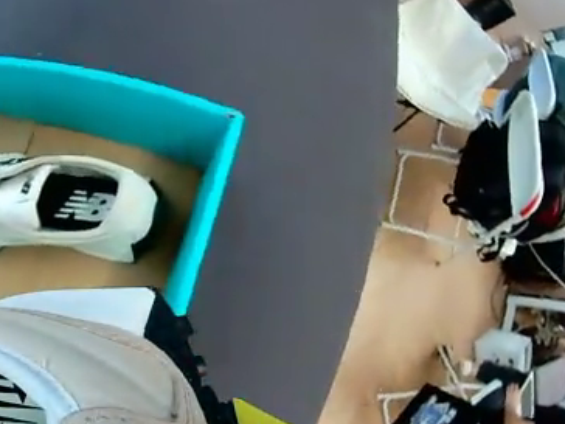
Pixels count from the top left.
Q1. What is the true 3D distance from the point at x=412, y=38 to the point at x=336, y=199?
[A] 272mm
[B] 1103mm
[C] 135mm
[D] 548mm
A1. [B]

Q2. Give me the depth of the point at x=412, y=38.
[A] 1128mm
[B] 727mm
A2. [A]

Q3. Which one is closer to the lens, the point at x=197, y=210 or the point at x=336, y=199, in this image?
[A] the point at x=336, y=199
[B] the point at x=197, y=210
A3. [B]

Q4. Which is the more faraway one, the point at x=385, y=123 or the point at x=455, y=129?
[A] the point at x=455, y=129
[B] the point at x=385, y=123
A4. [A]

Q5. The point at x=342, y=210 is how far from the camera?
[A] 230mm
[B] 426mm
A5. [B]

